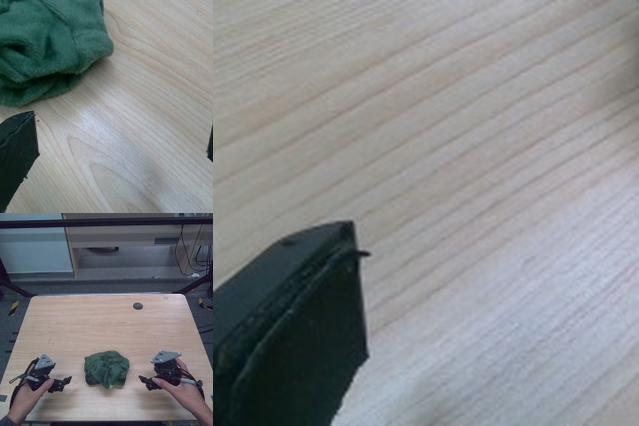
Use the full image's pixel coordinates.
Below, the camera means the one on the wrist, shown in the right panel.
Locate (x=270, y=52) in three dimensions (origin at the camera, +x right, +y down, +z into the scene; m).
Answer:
(-0.048, -0.051, 0.201)

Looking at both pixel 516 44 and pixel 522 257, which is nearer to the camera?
pixel 522 257

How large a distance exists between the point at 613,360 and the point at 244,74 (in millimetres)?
141

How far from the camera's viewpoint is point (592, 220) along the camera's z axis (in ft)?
0.521

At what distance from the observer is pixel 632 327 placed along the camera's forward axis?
14.3cm

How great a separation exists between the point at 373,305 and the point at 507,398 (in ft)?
0.136

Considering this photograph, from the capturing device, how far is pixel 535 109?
179 millimetres

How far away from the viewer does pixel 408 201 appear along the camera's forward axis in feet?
0.554

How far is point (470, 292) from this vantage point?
6.03 inches

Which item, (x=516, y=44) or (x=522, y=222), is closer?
(x=522, y=222)

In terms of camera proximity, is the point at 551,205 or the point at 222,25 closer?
the point at 551,205

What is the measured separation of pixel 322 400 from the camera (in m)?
0.083

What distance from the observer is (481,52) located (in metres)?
0.192

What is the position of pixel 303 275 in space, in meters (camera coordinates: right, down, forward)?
(-0.015, 0.008, 0.080)

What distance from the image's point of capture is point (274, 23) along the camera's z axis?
20.7 cm

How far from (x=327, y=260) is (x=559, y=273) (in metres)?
0.083

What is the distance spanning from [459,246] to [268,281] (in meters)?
0.088
